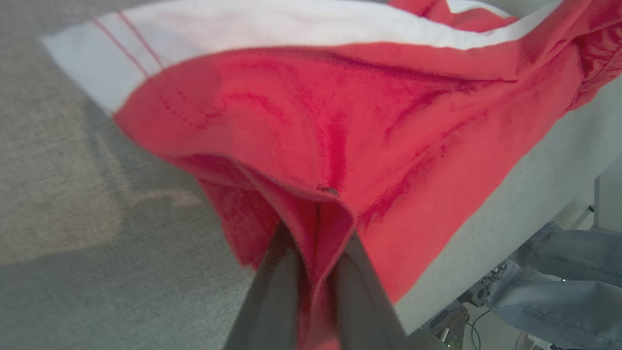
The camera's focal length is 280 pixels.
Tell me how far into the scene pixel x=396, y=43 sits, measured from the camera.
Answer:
0.15 metres
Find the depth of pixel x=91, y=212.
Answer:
0.12 metres
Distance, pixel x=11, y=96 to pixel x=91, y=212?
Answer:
0.05 metres
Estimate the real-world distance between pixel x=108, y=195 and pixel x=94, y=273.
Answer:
0.03 metres
